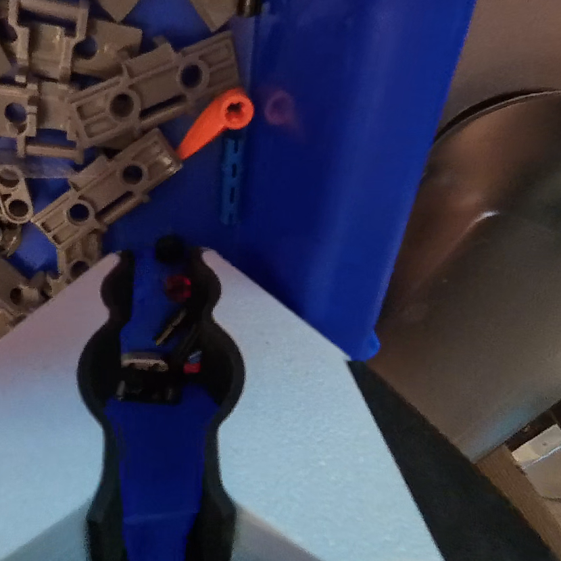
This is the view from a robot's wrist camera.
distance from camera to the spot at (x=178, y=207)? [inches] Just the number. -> 5.6
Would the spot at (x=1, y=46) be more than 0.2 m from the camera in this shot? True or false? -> False.
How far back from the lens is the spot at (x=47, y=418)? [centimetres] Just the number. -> 7.6
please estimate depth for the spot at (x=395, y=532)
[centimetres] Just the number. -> 7.0
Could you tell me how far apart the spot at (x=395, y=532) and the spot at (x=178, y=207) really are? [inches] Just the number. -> 3.8
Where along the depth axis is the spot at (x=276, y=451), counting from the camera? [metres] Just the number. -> 0.078
